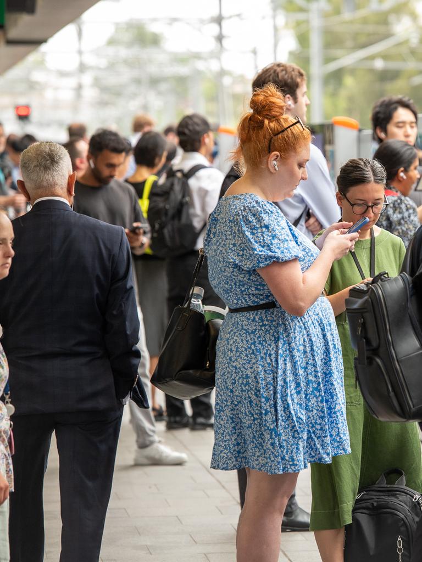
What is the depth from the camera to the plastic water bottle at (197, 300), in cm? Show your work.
Edge pixels: (197, 286), (197, 311)
True size parallel to the image plane ≈ 9.6 cm
Size in the image = 311 − 286 = 25 px
Focal length ≈ 1770 px
Depth = focal length × true size / size in the image = 1770 × 9.6 / 25 = 679.7 cm
